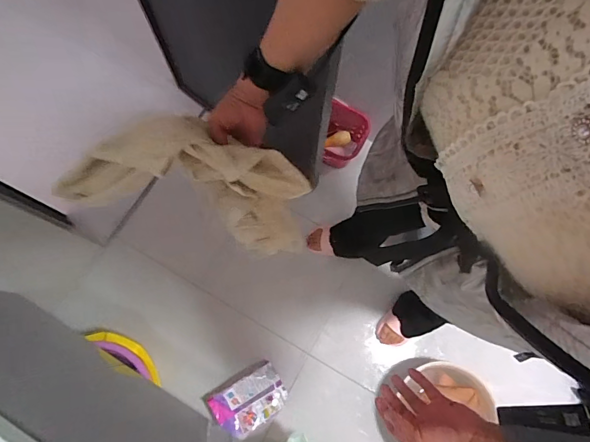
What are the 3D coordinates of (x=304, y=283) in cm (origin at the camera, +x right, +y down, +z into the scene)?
(3.6, 23.4, 140.7)

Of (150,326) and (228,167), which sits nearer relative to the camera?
(228,167)

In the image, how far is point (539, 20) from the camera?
0.566ft

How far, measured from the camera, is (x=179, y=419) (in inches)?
44.52

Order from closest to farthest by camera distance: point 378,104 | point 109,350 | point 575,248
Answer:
point 575,248, point 109,350, point 378,104

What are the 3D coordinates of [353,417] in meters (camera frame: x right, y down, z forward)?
(0.186, 0.629, 1.206)

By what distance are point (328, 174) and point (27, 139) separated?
1693 mm

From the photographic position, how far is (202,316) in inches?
52.07

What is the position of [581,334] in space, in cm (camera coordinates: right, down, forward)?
(12.7, 5.0, 16.6)

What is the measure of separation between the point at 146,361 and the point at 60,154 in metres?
1.599

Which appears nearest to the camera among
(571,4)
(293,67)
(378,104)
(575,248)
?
(571,4)

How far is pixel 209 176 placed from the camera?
51.0 cm

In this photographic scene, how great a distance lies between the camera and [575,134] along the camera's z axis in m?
0.176

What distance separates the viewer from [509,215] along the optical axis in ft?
0.679

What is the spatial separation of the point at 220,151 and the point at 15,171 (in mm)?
2145

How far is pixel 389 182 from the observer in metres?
0.489

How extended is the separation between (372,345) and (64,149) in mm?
1994

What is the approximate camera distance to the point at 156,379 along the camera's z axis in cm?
106.4

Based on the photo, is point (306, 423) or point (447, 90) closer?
point (447, 90)

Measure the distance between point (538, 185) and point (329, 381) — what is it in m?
1.198

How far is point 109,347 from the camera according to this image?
1100mm

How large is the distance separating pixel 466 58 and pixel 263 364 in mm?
1210
